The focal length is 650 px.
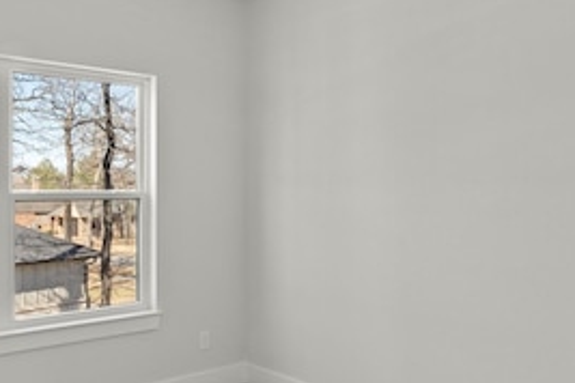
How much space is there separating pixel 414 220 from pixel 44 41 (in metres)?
2.19

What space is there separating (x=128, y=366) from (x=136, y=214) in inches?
36.1

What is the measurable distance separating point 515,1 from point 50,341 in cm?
291

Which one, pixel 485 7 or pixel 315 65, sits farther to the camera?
pixel 315 65

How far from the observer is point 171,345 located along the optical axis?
160 inches

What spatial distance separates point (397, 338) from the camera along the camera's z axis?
3.46 m

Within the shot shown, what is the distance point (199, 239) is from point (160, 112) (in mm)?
846

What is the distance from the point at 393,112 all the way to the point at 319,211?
0.78 m

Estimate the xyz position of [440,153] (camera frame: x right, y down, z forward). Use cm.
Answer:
(76, -19, 326)

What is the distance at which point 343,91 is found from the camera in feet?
12.3

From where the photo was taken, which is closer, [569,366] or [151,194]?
[569,366]

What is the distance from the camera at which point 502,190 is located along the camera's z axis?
2999 millimetres

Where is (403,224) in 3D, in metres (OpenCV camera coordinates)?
(0.60, 0.18, 3.43)

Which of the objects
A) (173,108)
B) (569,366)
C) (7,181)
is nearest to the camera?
(569,366)

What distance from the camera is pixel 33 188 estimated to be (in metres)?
3.57

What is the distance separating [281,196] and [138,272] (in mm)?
1006

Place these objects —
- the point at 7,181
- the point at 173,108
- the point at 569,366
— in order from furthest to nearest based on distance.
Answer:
the point at 173,108 > the point at 7,181 > the point at 569,366

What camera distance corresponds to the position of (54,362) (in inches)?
140

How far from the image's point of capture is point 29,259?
3.56 metres

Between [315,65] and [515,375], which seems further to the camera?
[315,65]

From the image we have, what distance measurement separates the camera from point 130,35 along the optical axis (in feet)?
12.6

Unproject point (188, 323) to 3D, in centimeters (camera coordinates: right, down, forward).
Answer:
(-63, 84, 414)

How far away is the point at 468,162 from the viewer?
314cm
